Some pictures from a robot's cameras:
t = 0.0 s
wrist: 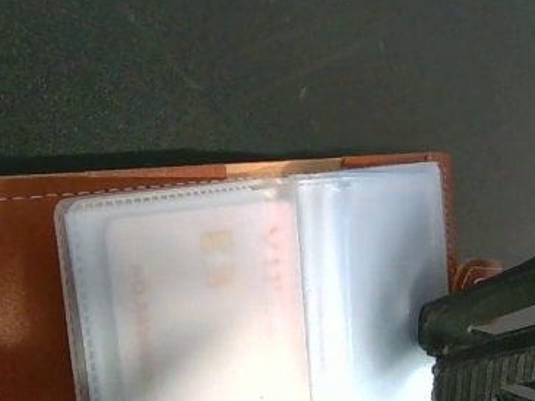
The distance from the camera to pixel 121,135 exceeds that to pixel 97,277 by 2 centimetres.
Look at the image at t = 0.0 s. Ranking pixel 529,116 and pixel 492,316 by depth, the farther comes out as pixel 529,116.
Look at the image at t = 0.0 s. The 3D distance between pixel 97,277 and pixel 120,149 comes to 3 centimetres.
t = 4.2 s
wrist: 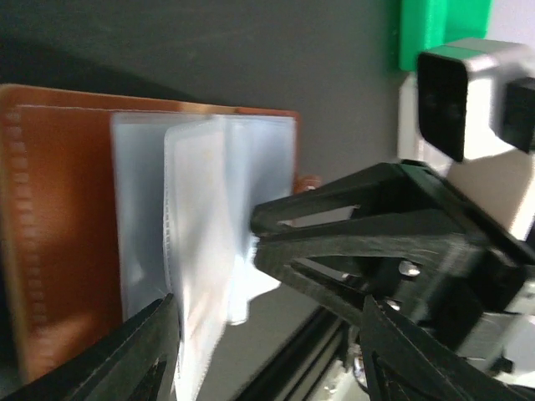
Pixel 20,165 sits 8 centimetres from the camera.
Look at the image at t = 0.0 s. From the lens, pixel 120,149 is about 12 centimetres away.
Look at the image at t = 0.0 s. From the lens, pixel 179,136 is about 13 centimetres away.
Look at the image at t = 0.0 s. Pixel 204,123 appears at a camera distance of 13 centimetres.
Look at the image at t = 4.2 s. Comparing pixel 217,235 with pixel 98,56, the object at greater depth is pixel 217,235.
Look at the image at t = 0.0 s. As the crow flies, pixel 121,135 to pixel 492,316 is 12 centimetres.
